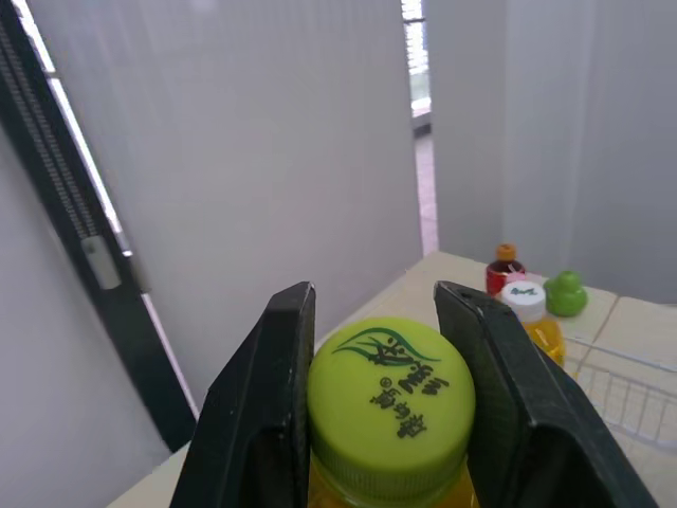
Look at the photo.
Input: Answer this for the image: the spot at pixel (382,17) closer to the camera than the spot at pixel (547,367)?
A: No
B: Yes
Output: A
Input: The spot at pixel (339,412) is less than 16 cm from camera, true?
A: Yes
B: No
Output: A
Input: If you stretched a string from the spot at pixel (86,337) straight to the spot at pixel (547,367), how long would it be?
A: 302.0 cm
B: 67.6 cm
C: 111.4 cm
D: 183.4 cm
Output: B
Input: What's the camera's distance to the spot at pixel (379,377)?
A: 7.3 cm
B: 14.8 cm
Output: A
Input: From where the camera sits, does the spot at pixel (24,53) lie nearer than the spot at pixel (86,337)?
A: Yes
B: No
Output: A
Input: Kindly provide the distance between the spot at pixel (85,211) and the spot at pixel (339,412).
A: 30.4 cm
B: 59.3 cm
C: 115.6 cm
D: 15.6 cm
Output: B
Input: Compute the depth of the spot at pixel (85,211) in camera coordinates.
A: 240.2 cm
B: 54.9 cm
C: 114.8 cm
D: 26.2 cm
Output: B
